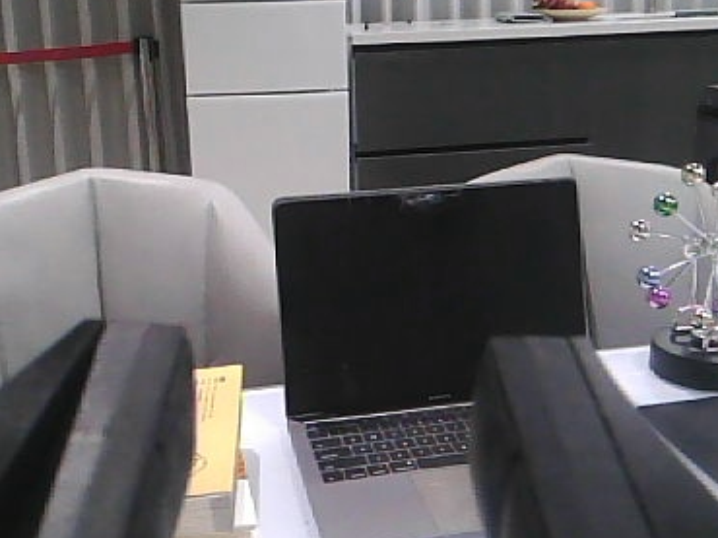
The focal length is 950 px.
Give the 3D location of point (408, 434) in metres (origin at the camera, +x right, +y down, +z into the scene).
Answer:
(0.043, 0.144, 0.860)

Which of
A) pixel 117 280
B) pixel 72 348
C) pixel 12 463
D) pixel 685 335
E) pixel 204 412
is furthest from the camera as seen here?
pixel 117 280

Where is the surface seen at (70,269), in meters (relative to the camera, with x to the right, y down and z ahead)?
(-0.358, 0.000, 1.182)

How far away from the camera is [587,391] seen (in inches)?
4.09

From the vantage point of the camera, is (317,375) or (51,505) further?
(317,375)

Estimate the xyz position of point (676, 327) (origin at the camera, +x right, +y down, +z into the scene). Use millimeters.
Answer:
(332, 59, 1018)

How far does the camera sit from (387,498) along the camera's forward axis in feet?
2.51

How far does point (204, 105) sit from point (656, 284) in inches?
101.45

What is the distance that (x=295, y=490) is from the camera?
2.606 feet

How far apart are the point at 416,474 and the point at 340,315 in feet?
0.55

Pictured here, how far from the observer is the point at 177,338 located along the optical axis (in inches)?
4.52

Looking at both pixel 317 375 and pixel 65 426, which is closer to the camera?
pixel 65 426

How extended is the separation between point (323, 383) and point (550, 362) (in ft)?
2.60

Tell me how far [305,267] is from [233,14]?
2.56 metres

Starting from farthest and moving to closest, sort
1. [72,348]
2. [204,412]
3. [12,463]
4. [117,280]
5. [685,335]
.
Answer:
1. [117,280]
2. [685,335]
3. [204,412]
4. [72,348]
5. [12,463]

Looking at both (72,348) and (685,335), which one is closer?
(72,348)

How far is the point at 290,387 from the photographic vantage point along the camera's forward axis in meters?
0.89

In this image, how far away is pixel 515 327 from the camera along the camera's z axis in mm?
926

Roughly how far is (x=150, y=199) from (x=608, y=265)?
596 millimetres

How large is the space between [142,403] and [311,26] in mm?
3315

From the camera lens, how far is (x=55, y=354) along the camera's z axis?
10.6 centimetres

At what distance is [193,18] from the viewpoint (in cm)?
323.6

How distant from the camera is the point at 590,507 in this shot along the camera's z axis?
86 mm
